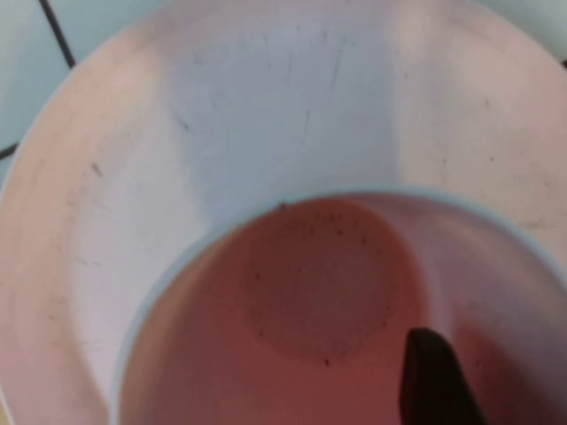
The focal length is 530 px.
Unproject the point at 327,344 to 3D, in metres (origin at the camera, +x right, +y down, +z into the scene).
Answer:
(0.016, 0.040, 0.169)

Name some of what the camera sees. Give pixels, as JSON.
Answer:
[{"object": "plate", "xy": [266, 115]}]

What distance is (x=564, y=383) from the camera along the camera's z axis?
0.108 metres

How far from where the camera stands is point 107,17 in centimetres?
17.6

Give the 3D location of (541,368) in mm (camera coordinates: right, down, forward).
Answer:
(56, 32, 115)

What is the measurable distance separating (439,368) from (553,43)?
0.130m

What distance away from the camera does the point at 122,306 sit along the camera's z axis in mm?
176

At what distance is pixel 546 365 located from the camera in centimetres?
11.4

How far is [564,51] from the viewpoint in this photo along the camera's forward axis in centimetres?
17.5

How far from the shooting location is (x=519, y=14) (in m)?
0.173

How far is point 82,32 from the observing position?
0.582 ft

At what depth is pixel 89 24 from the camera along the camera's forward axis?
17.7cm
